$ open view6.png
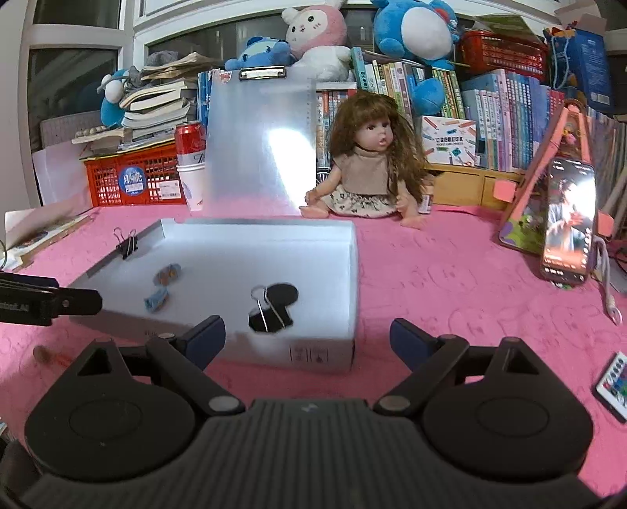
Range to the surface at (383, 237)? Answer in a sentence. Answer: Seen from the camera, the surface at (383, 237) lies at a depth of 43.4 cm.
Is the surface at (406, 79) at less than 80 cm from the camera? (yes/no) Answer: yes
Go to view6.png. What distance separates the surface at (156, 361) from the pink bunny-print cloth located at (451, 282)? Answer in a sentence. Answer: A straight line from the surface at (156, 361) to the pink bunny-print cloth located at (451, 282) would be 32.1 cm long.
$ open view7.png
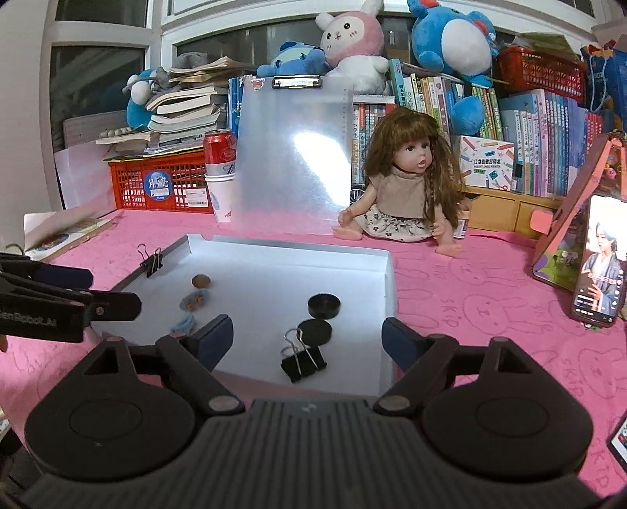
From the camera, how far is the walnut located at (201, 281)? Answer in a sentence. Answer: The distance between the lens and the walnut located at (201, 281) is 34.1 cm.
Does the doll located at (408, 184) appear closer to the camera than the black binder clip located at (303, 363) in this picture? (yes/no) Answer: no
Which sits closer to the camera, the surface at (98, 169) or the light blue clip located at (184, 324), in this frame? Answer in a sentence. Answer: From the camera's viewpoint, the closer of the surface at (98, 169) and the light blue clip located at (184, 324) is the light blue clip located at (184, 324).
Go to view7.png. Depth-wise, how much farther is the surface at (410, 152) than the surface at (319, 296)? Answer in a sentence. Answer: Compared with the surface at (319, 296), the surface at (410, 152) is farther from the lens by 11.2 cm.
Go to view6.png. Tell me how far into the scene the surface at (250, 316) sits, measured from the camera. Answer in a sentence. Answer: The z-distance from the camera to the surface at (250, 316) is 24.6 cm.
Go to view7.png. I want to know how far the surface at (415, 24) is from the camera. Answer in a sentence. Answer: Along the camera's viewing axis, the surface at (415, 24) is 46.7 cm out.
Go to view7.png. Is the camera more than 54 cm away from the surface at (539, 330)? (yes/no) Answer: no
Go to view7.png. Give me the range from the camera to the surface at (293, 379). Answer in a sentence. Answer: The surface at (293, 379) sits 22.2 cm from the camera.
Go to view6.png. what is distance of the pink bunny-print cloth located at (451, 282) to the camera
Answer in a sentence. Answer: The pink bunny-print cloth located at (451, 282) sits 31.4 cm from the camera.
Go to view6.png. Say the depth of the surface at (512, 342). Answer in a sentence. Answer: The surface at (512, 342) is at a depth of 7.4 cm.
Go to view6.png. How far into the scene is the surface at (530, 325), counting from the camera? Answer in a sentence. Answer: Relative to the camera, the surface at (530, 325) sits at a depth of 22.9 cm.
